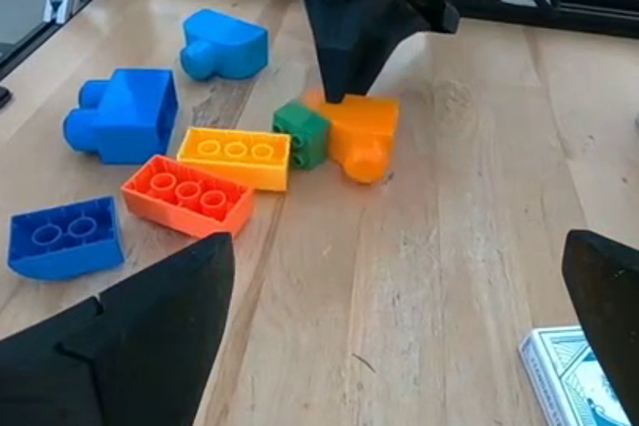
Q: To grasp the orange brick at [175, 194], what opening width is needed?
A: Just about 3.6cm.
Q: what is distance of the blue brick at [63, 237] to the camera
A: About 25.1cm.
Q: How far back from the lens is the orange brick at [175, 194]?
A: Its depth is about 28.1cm.
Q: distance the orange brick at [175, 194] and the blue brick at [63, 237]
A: That's roughly 5.8cm.
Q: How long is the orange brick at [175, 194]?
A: Roughly 6.8cm.
